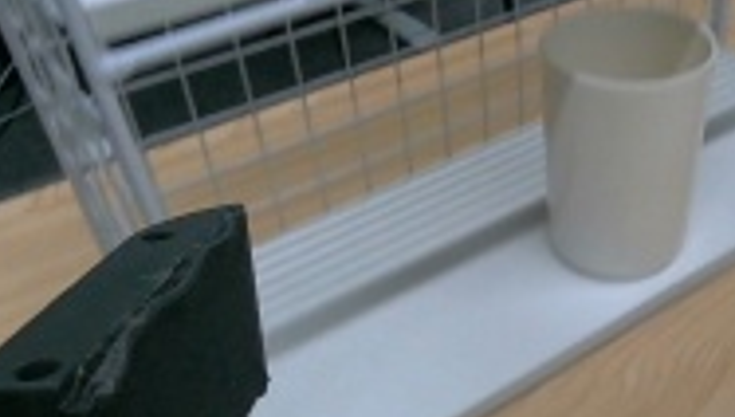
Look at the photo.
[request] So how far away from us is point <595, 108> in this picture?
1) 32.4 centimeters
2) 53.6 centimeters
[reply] 1)
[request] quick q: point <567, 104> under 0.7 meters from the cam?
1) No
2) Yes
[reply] 2)
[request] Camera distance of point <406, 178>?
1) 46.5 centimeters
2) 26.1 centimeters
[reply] 1)
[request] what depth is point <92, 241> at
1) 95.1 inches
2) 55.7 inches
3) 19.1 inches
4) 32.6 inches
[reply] 3)
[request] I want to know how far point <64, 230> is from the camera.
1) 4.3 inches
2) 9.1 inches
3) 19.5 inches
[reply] 3)
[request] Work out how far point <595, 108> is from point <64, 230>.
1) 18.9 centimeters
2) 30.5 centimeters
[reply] 2)
